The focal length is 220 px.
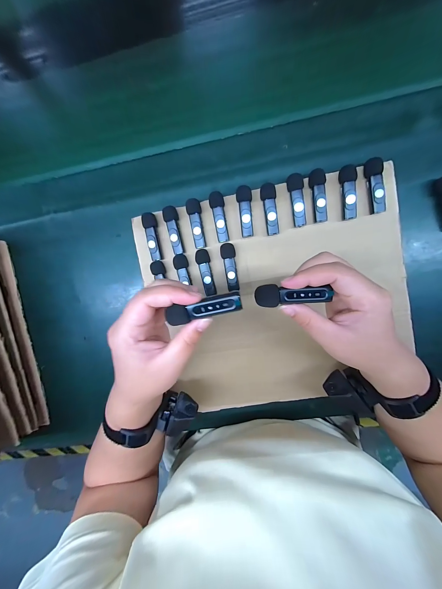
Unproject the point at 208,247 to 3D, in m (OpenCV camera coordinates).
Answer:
(-0.017, -0.066, 0.305)

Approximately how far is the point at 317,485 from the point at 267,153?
0.371 metres

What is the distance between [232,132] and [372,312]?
293mm

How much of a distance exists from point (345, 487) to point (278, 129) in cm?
40.1

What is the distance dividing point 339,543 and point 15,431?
40.0 cm

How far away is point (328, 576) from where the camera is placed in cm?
14.7

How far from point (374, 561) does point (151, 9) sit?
2.787 ft

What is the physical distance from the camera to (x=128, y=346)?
6.70 inches

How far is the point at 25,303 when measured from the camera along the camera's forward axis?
1.116 ft

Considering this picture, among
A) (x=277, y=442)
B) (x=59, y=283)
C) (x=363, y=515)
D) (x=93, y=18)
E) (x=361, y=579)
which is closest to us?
(x=361, y=579)

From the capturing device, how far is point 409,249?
28.2 cm

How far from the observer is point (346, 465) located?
20.7 centimetres

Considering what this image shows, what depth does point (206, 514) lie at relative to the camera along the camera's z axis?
18.5cm

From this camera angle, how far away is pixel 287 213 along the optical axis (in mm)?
288

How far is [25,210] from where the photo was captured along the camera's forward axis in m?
0.319

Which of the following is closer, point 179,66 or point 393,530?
point 393,530

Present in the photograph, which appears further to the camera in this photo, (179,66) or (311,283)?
(179,66)

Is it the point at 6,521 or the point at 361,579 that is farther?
the point at 6,521

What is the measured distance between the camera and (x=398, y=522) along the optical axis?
0.160 metres

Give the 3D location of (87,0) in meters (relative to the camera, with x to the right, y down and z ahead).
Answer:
(-0.250, -0.552, 0.408)

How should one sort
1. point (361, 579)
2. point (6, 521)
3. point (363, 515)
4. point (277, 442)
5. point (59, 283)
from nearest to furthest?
point (361, 579) → point (363, 515) → point (277, 442) → point (59, 283) → point (6, 521)

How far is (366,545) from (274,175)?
0.361 metres

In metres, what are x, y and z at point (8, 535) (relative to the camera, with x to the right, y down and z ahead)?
(-1.235, 1.402, 1.266)
